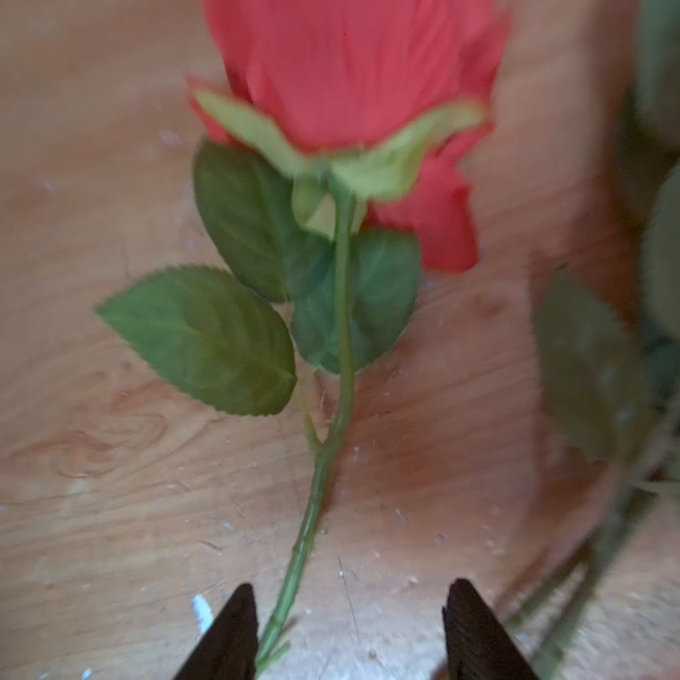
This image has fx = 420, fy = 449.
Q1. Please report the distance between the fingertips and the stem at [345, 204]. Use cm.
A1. 9.1 centimeters

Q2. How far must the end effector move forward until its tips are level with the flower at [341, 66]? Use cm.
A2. 5.5 centimeters

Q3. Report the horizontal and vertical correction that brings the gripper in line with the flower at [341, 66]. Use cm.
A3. 0.1 centimeters left, 10.1 centimeters up

